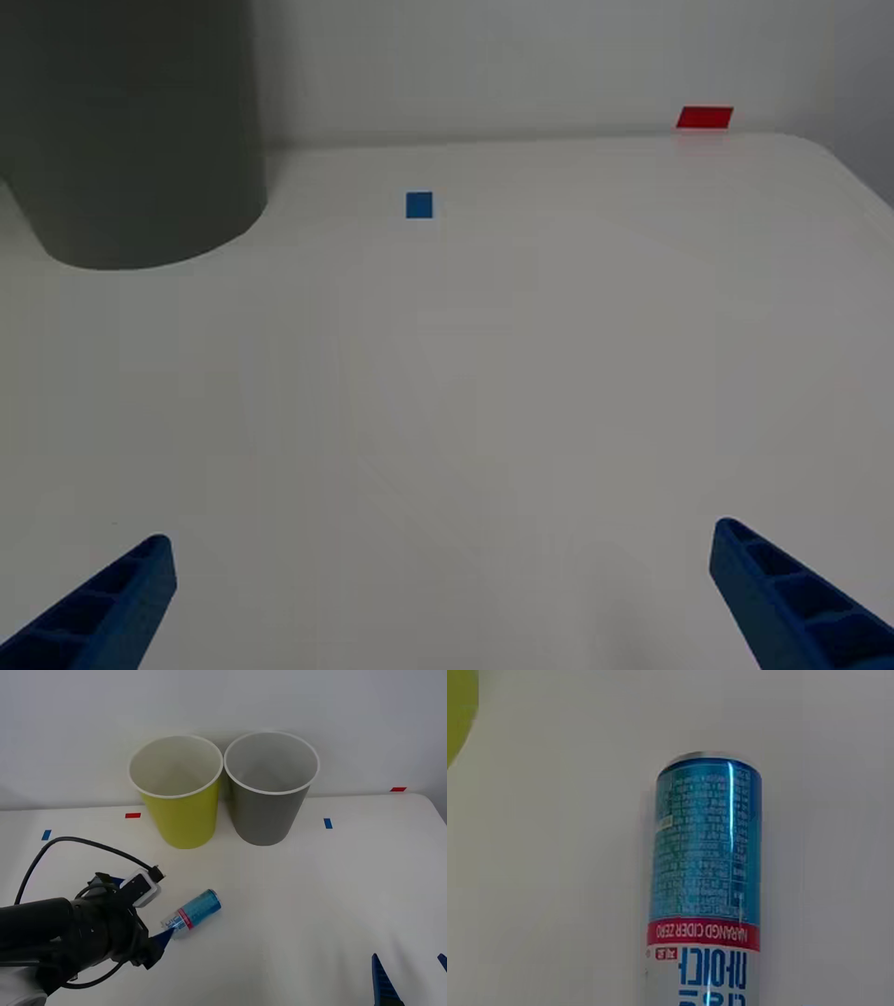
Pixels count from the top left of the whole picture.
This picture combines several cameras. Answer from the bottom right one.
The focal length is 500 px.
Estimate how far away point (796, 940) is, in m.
0.246
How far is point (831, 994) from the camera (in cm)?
23.5
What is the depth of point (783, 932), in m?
0.248
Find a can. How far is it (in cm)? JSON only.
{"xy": [703, 914], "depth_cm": 21.3}
